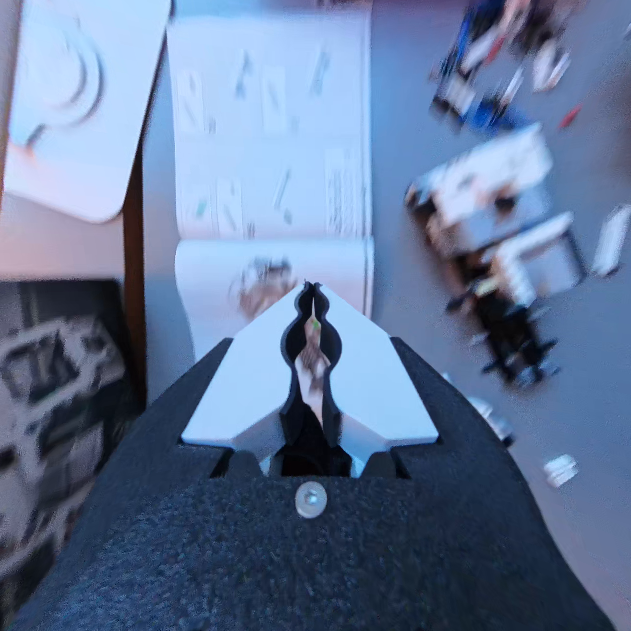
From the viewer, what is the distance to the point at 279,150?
239mm

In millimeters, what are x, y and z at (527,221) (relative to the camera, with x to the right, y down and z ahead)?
(146, -65, 183)

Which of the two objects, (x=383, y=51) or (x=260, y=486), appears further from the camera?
(x=383, y=51)

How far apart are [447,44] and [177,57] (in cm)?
23.4

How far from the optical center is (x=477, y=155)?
178 millimetres

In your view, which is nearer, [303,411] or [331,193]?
[331,193]

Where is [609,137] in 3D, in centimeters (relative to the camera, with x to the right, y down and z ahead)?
(25.4, -15.4, 22.9)

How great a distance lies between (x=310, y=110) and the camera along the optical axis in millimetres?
235

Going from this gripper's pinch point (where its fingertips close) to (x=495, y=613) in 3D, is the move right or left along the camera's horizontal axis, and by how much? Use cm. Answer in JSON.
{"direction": "right", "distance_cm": 2.6}

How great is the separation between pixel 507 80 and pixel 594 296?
208mm

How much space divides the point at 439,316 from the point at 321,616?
0.254 meters

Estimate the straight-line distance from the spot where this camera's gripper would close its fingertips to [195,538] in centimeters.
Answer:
12.2

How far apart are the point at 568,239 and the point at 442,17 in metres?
0.213

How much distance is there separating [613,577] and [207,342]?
19.92 inches

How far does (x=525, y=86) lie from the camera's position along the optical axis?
0.227 meters

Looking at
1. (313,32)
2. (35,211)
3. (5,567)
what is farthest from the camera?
(35,211)

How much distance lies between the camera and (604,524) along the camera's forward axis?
0.280 metres

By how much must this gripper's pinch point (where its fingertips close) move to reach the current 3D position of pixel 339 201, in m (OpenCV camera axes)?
(0.022, -0.089, 0.087)

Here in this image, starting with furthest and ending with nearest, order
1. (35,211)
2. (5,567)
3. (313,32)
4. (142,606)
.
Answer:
(35,211) > (313,32) > (5,567) > (142,606)

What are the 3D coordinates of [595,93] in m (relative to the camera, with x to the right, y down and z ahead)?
(0.239, -0.189, 0.225)

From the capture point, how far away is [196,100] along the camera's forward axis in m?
0.237

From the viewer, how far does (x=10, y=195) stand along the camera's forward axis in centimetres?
26.0

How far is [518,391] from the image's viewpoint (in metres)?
0.264

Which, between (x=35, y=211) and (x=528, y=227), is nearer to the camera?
(x=528, y=227)

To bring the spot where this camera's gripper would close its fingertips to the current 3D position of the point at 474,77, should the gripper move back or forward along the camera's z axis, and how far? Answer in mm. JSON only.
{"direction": "forward", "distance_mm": 75}

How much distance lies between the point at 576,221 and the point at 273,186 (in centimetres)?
27.6

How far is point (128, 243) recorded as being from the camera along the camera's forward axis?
0.262 meters
